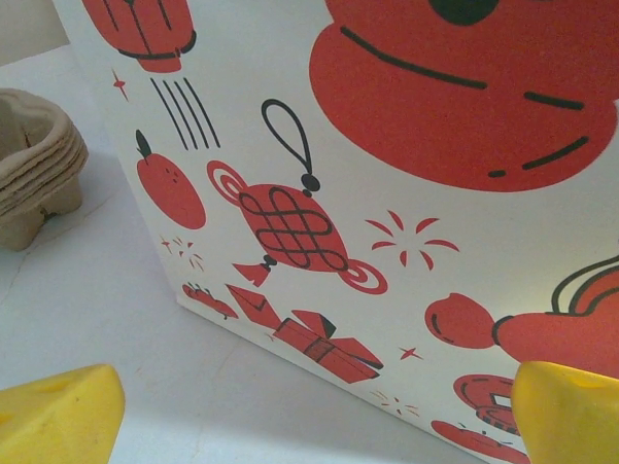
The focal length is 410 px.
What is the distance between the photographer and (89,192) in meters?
0.315

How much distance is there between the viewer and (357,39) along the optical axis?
80mm

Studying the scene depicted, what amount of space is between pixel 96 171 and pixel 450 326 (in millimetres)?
310

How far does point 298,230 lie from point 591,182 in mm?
84

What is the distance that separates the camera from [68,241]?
0.284 metres

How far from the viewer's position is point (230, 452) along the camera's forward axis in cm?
19.7

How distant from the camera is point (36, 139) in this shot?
276 mm

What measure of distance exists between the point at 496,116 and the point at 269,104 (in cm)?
5.5

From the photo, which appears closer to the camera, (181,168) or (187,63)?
(187,63)

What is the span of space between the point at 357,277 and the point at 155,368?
148mm

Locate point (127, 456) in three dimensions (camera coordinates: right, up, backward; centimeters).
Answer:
(-9.0, -11.0, -19.7)

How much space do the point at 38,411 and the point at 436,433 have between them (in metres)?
0.177

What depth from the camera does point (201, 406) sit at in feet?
0.692

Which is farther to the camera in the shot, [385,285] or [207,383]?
[207,383]

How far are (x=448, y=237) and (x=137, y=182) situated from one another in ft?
0.430

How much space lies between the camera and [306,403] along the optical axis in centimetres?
21.1

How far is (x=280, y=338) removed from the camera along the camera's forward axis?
0.677ft

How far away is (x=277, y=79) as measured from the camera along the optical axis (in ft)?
0.321

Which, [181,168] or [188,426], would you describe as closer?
[181,168]

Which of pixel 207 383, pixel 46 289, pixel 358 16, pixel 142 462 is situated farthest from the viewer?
pixel 46 289

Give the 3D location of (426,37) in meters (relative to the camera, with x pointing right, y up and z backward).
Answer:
(0.021, 0.035, -0.073)

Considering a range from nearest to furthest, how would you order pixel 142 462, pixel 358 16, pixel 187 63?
pixel 358 16, pixel 187 63, pixel 142 462

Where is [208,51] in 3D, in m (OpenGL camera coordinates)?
(-0.026, 0.046, -0.103)
